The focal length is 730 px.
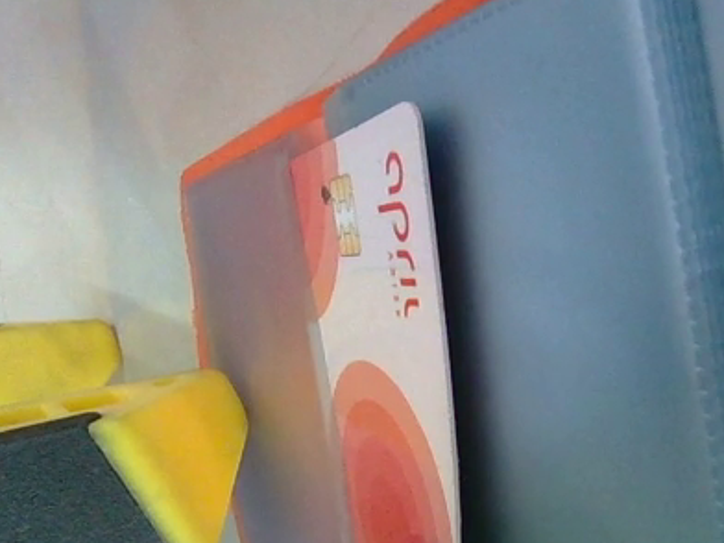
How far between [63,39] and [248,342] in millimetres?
135

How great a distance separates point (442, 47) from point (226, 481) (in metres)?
0.092

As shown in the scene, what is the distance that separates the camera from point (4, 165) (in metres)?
0.319

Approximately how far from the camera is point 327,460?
0.390 feet

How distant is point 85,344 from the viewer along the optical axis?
0.231 meters

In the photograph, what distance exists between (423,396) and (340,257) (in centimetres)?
2.6

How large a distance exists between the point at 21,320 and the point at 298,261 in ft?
0.870

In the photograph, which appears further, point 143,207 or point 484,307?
point 143,207

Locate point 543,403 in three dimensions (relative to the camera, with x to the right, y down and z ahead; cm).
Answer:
(2.0, 1.4, 7.7)

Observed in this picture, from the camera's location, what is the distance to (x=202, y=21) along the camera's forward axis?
15.9cm

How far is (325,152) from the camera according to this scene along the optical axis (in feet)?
0.340

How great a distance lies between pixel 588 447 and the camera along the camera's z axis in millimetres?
73

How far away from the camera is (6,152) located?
0.313 meters

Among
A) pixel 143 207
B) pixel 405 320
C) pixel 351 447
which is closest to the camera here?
pixel 405 320

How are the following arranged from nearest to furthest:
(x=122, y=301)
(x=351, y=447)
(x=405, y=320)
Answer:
(x=405, y=320)
(x=351, y=447)
(x=122, y=301)

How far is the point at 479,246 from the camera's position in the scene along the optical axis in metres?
0.082

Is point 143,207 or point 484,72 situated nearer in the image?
point 484,72

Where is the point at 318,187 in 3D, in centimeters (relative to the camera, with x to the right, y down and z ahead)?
(-0.6, -1.2, 10.7)

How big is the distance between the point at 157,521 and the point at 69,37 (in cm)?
16.2

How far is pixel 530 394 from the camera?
0.078m

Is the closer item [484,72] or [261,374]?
[484,72]

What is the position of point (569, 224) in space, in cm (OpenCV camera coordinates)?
(2.1, -0.5, 7.1)
